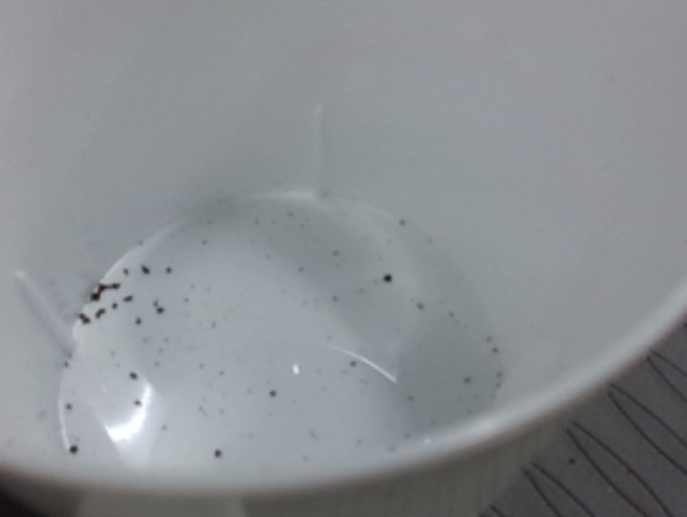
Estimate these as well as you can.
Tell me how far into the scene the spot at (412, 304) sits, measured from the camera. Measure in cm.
11.9cm

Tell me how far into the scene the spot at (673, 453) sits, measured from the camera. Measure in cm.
12.1cm

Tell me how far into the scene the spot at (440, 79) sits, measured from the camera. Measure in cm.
10.0cm

